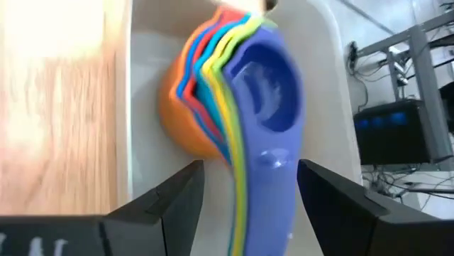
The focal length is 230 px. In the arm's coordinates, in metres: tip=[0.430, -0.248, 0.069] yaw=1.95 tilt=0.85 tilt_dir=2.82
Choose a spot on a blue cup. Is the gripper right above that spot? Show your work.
Blue cup: at (269, 84)
Going straight down, the gripper lands at: (249, 168)
Offset right in the picture ≈ 0.006 m
Offset up in the picture ≈ 0.042 m
Picture right, in the arm's axes = (cos(yaw), sin(yaw)) = (cos(1.95), sin(1.95)) = (-0.370, 0.929)
Picture up, in the arm's axes = (-sin(yaw), cos(yaw)) = (-0.929, -0.370)
Move = offset right · picture right + offset up · picture up = 0.006 · (-0.370, 0.929) + 0.042 · (-0.929, -0.370) = (-0.041, -0.010) m
Goal = tip + move = (0.430, -0.248) + (-0.041, -0.010) = (0.389, -0.258) m
Length of the move = √((-0.041)² + (-0.010)²) = 0.042 m
Lined up (within 0.02 m)? 0.042 ≥ 0.02, so no
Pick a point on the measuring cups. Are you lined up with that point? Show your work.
Measuring cups: at (234, 107)
Going straight down, the gripper lands at: (249, 168)
Offset right in the picture ≈ -0.016 m
Offset up in the picture ≈ 0.025 m
Picture right, in the arm's axes = (cos(yaw), sin(yaw)) = (cos(1.95), sin(1.95)) = (-0.370, 0.929)
Picture up, in the arm's axes = (-sin(yaw), cos(yaw)) = (-0.929, -0.370)
Move = offset right · picture right + offset up · picture up = -0.016 · (-0.370, 0.929) + 0.025 · (-0.929, -0.370) = (-0.017, -0.024) m
Goal = tip + move = (0.430, -0.248) + (-0.017, -0.024) = (0.413, -0.272) m
Length of the move = √((-0.017)² + (-0.024)²) = 0.029 m
Lined up (within 0.02 m)? 0.029 ≥ 0.02, so no
